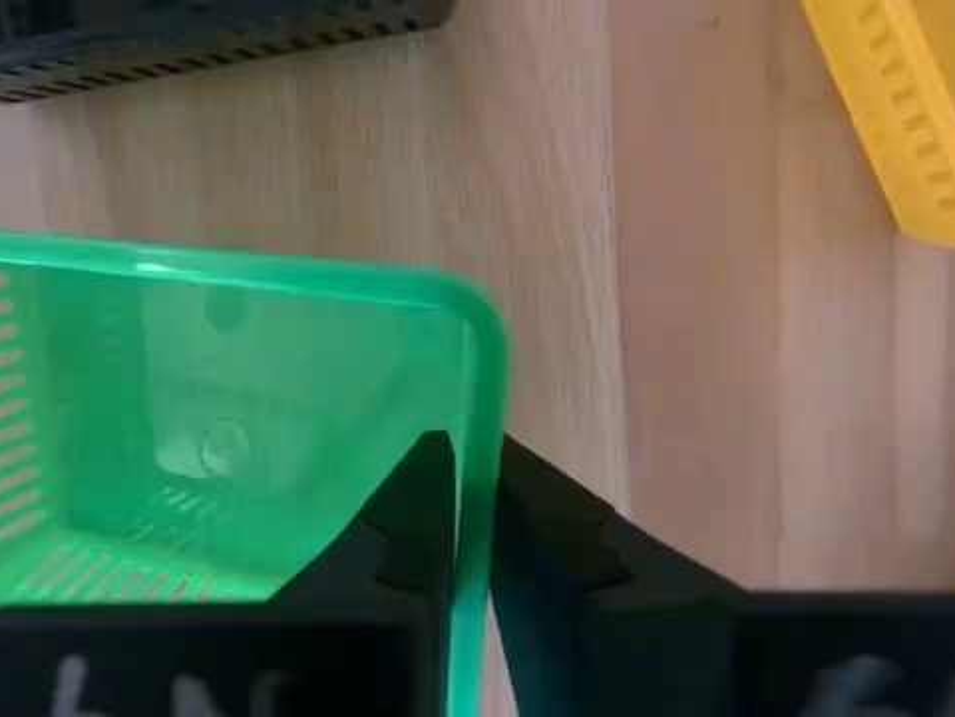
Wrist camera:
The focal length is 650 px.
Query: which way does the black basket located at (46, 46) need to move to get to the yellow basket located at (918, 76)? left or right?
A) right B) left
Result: A
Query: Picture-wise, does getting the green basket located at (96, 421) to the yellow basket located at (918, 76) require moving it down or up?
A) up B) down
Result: A
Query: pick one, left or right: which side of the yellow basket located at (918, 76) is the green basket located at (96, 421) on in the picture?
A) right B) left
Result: B
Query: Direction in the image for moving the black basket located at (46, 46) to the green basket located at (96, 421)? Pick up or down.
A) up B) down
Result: B
